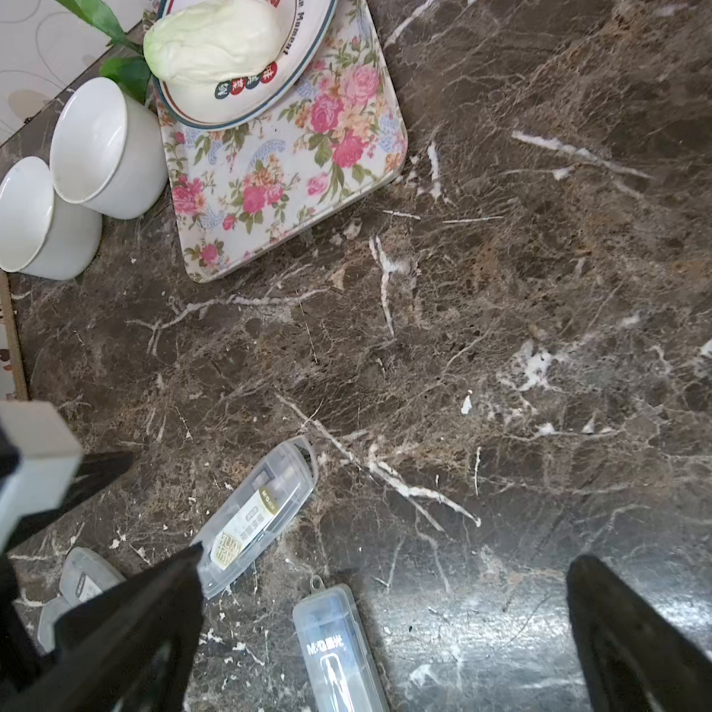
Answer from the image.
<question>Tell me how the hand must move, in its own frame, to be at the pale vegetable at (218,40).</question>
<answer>Left 5.1 inches / up 5.9 inches / forward 12.2 inches.</answer>
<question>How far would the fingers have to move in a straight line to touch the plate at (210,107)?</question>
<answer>15.3 inches.</answer>
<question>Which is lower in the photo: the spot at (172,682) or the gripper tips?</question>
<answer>The spot at (172,682).</answer>
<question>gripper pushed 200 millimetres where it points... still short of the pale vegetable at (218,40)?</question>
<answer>Yes.</answer>
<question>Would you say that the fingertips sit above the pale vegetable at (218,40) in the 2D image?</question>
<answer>No.</answer>
